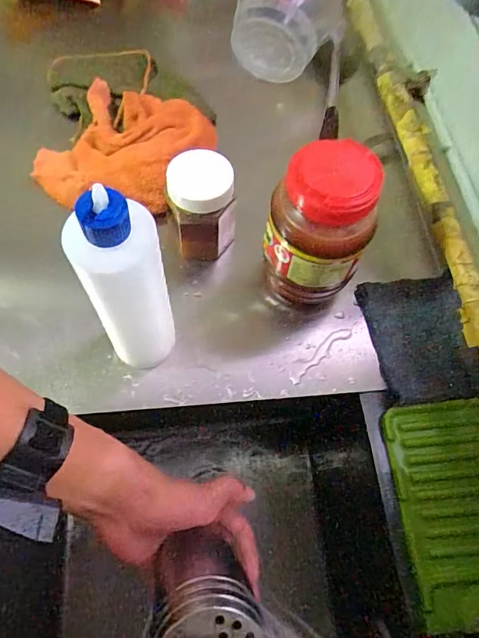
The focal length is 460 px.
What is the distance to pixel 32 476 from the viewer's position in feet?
1.016

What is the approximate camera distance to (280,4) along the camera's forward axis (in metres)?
0.557

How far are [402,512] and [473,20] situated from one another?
515 millimetres

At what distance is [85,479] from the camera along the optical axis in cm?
34.1

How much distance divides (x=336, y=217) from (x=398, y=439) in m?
0.217

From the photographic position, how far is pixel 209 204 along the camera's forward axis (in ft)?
1.415

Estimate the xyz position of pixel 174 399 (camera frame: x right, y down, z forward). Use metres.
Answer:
(-0.062, 0.077, 0.436)

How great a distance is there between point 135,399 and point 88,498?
0.111 metres

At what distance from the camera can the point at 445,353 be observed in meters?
0.461

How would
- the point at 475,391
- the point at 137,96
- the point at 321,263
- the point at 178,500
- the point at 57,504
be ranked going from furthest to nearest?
the point at 137,96
the point at 475,391
the point at 321,263
the point at 178,500
the point at 57,504

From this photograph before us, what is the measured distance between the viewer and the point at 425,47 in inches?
22.05

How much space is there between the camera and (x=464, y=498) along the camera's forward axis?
41.0 centimetres

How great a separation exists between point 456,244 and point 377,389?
161mm

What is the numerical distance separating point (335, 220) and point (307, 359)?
0.155 m

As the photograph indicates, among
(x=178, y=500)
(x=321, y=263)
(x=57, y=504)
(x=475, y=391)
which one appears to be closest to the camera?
(x=57, y=504)

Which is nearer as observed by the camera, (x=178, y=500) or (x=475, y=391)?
(x=178, y=500)

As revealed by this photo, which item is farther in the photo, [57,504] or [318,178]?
[318,178]

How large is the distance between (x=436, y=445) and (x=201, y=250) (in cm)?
30.6

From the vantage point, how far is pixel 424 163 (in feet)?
1.592

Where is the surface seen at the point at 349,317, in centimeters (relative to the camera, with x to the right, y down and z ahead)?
(11.7, -0.2, 48.5)

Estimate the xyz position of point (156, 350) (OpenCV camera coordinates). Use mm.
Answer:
(-81, 31, 443)

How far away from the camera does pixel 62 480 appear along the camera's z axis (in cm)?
33.3

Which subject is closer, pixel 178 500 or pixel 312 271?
pixel 178 500
